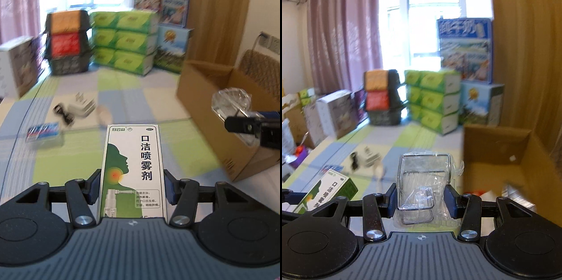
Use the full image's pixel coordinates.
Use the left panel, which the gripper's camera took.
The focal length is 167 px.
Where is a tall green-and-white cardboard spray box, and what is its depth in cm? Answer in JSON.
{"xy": [132, 168], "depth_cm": 14.0}
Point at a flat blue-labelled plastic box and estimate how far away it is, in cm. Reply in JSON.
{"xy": [44, 133], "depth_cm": 32.6}
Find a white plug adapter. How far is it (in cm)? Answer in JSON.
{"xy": [78, 109], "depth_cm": 40.4}
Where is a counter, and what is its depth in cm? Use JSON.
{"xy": [51, 164], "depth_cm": 30.5}
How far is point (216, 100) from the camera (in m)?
0.200
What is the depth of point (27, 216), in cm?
5.4
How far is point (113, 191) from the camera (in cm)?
12.7
